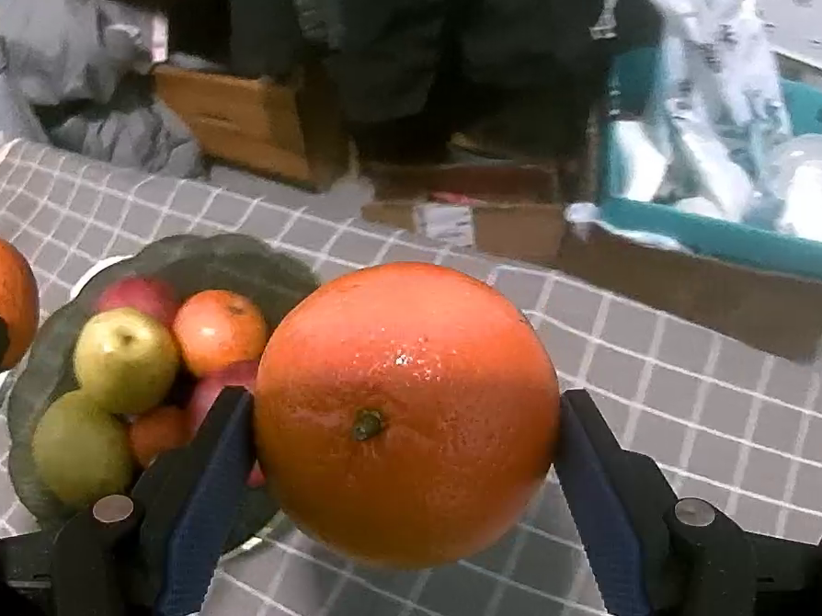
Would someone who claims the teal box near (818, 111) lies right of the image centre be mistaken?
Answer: no
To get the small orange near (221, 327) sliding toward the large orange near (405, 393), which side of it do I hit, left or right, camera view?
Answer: left
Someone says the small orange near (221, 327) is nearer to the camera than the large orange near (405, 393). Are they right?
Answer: no
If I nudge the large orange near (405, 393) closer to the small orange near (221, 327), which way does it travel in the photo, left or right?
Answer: left
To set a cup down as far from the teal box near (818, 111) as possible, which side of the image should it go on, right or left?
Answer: left
